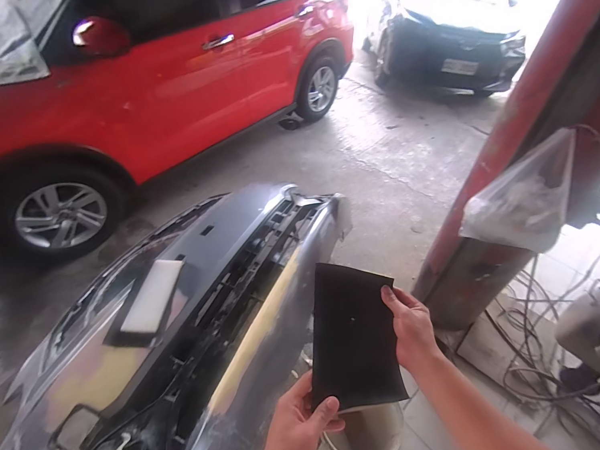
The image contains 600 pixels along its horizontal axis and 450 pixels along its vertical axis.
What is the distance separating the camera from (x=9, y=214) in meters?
1.625

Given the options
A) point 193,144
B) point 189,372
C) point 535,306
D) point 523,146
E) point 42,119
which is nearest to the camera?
point 189,372

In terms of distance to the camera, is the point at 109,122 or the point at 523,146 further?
the point at 109,122

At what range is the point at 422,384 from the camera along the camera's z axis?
417 millimetres

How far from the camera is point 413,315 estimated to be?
449mm

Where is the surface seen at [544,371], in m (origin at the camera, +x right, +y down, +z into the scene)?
(1.272, 0.759, 1.476)

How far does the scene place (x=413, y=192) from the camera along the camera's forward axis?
2.579 meters

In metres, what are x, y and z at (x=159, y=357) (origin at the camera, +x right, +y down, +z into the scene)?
(-0.305, 0.288, 0.617)

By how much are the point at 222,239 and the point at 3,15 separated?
7.109 feet

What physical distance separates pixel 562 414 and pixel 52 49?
10.512 ft

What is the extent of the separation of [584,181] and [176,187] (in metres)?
2.500

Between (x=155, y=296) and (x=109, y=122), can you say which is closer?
(x=155, y=296)

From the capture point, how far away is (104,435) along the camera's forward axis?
53.5cm

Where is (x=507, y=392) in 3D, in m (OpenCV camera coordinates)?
(1.016, 0.821, 1.390)

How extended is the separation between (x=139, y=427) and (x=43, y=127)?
6.127ft

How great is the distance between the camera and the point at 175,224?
3.551 feet

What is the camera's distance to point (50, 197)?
69.56 inches

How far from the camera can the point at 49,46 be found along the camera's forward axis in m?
1.530

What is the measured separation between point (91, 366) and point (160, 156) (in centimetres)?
198.2

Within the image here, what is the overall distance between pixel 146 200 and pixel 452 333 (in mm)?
2309

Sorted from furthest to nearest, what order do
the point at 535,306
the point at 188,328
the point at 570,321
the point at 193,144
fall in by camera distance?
the point at 193,144, the point at 535,306, the point at 570,321, the point at 188,328

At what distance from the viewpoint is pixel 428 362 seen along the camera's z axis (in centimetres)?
40.9

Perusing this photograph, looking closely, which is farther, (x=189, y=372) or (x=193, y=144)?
(x=193, y=144)
